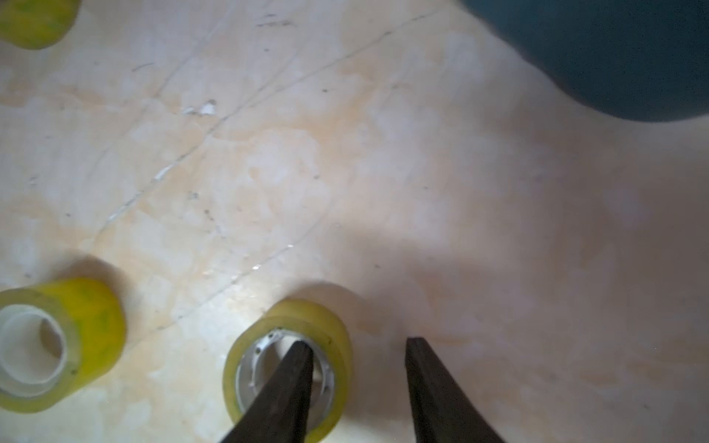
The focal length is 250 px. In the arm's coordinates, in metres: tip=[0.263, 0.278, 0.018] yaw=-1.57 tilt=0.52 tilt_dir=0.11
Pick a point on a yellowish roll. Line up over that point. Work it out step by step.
Yellowish roll: pixel (62, 320)
Where the gripper would land: (355, 360)
Gap right in the image ≈ -0.111 m
Gap up in the image ≈ 0.013 m
Image right, in the arm's axes = (cos(yaw), sin(yaw)) = (cos(-1.57), sin(-1.57)) = (0.001, -1.000)
Image up, in the arm's axes = (-sin(yaw), cos(yaw)) = (1.000, 0.001)
Move = gap right × image right + gap up × image up = -0.111 × (0.001, -1.000) + 0.013 × (1.000, 0.001) = (0.013, 0.111) m
New position = tip + move = (0.263, 0.278) + (0.013, 0.111) = (0.276, 0.389) m
Distance to move = √(0.013² + 0.111²) = 0.112 m
Lined up before the move (within 0.02 m)? 0.112 ≥ 0.02, so no
